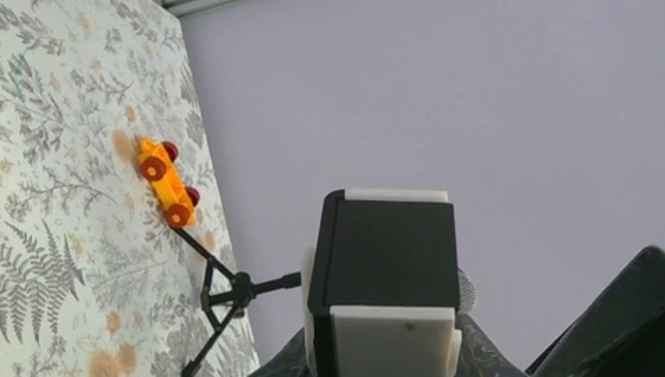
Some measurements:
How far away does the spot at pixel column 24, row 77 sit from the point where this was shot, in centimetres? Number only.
58.5

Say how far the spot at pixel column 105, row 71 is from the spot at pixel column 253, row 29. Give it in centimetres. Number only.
31.4

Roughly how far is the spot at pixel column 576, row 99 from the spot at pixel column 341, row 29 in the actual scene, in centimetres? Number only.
37.1

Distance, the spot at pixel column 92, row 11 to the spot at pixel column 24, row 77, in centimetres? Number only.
18.0

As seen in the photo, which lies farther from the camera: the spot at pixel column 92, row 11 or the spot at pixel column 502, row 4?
spot at pixel column 502, row 4

